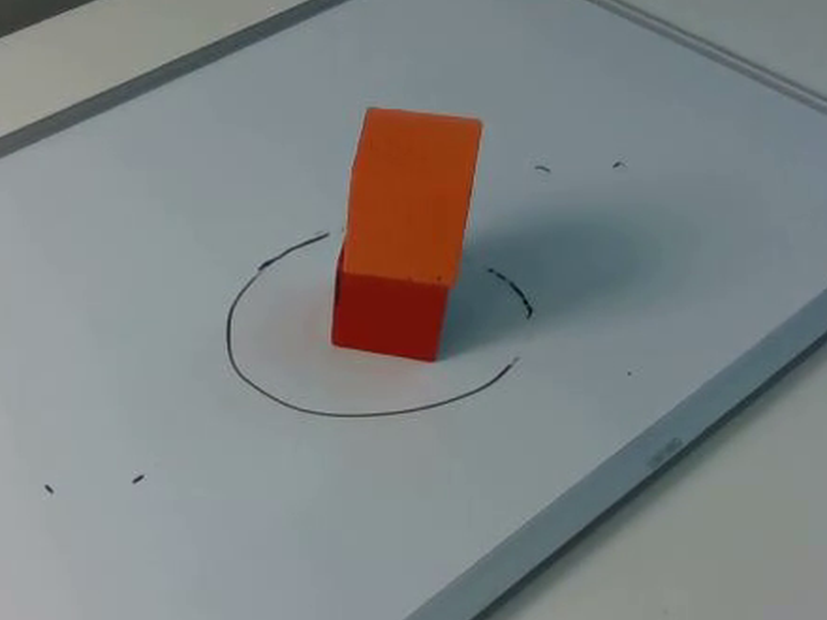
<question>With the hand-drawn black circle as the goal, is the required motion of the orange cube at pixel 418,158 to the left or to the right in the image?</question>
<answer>left</answer>
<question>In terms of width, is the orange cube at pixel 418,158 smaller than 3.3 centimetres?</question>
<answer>nope</answer>
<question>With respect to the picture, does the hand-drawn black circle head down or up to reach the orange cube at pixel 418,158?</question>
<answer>up</answer>
